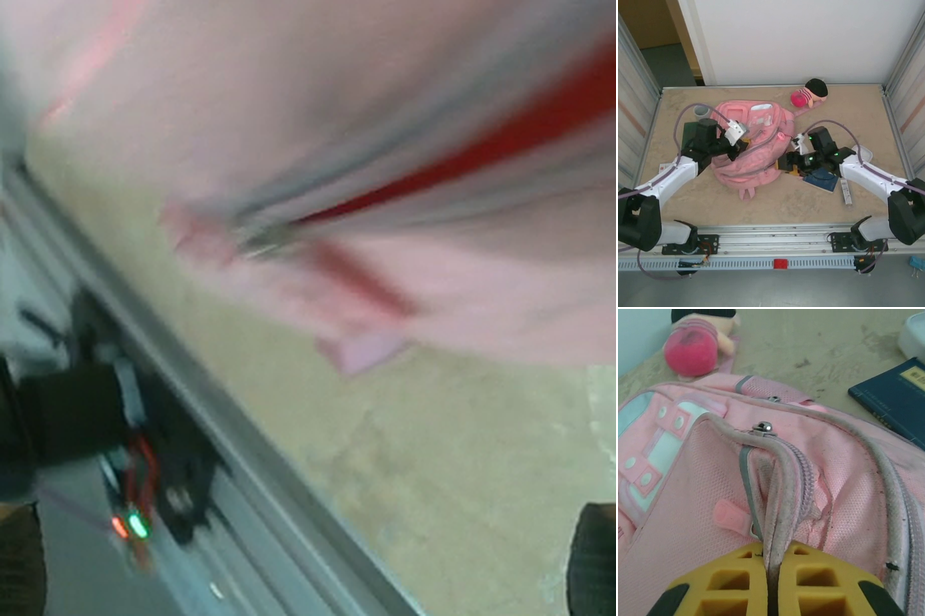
Prompt: Tell me which of the metal rail @ <326, 562> and the surface at <123, 478> is more distant from the lens.
Response: The surface at <123, 478>.

Prompt: From where the camera stands, is the surface at <209, 474> or the surface at <374, 598> closer?
Response: The surface at <374, 598>.

Prompt: Find the depth of the surface at <175, 385>.
Response: Approximately 44.8cm.

Prompt: What distance separates the surface at <65, 349> from the camera?
Response: Approximately 59.1cm.

Prompt: Which is closer: the surface at <614, 523>, the surface at <196, 300>?
Response: The surface at <614, 523>.

Prompt: The surface at <209, 474> from the metal rail @ <326, 562>, distance?
Response: Approximately 10.0cm.

